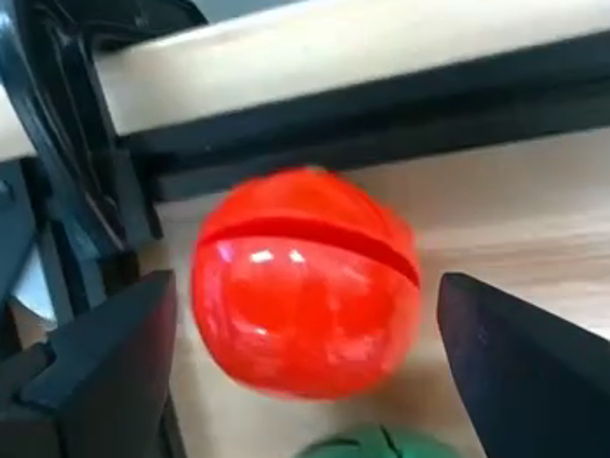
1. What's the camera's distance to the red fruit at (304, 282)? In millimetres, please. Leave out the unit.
116
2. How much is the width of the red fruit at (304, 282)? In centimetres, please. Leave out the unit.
5.0
